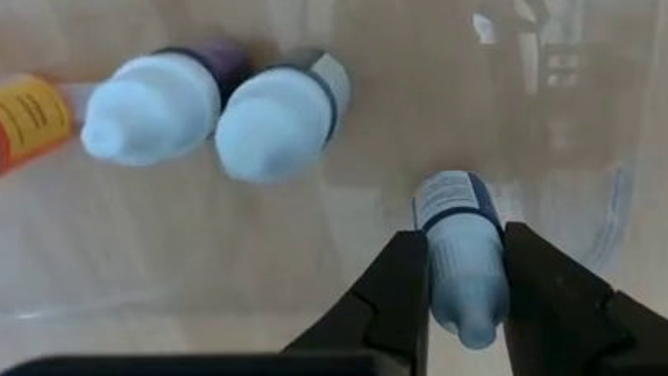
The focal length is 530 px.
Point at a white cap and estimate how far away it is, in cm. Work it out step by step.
Pixel: (151, 117)
Opposite edges: (84, 126), (218, 93)
Size in the image = √((218 - 84)² + (126 - 93)²) = 138 px
Physical size ≈ 2.3 cm
Depth = focal length × physical size / size in the image = 530 × 2.3 / 138 = 8.8 cm
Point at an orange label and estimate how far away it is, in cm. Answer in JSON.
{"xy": [23, 109], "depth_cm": 11.1}
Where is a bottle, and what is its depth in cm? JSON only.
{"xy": [453, 210], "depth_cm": 10.6}
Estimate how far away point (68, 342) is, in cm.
14.8
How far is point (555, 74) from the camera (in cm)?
12.8
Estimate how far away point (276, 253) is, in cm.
14.2
